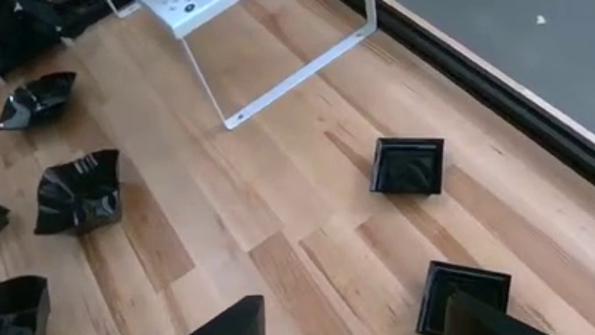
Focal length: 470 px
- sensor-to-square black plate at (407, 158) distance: 44.1 cm
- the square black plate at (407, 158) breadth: 6.2 cm
